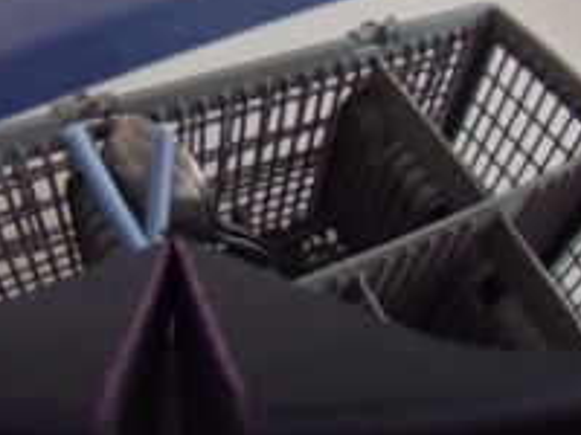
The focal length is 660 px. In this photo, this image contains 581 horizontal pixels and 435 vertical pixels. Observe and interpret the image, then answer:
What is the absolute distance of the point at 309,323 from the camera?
6.7 centimetres

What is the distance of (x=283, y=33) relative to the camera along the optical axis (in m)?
0.391

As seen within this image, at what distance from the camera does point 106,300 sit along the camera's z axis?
0.242ft

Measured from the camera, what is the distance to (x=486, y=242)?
0.624 feet

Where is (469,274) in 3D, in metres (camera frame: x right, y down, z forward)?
(0.055, 0.019, 0.199)

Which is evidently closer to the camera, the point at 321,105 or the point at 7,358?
the point at 7,358

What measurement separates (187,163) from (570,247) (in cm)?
15.1

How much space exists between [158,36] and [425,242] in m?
0.119

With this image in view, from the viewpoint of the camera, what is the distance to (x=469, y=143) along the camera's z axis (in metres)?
0.272

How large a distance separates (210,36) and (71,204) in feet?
0.464

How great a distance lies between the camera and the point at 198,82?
191 mm

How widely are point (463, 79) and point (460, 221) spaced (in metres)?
0.098

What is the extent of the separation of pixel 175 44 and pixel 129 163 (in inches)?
4.25

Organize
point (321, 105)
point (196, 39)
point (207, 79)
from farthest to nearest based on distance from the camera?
point (321, 105) > point (207, 79) > point (196, 39)

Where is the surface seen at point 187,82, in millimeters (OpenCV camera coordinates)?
(-30, -40, 190)

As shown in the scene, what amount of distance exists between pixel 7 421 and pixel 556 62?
0.222 metres

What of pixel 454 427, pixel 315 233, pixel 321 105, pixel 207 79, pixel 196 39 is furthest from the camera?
pixel 315 233

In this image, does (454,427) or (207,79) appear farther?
(207,79)

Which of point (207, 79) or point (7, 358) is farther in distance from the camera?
point (207, 79)

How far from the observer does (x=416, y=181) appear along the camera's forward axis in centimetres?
21.2

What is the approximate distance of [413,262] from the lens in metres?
0.177

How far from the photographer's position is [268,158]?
236 millimetres

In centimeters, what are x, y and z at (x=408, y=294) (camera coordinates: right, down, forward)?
(3.5, 2.3, 19.4)
